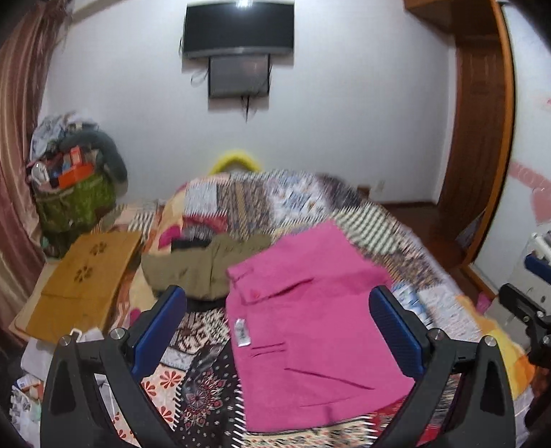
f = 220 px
Give the depth of the patchwork bedspread located at (248, 198) relative to the camera. Not visible? Then just say "not visible".
Answer: ~789mm.
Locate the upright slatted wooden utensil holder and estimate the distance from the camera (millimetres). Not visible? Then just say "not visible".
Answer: not visible
Report the depth value at pixel (191, 142).
Answer: ~1374mm.
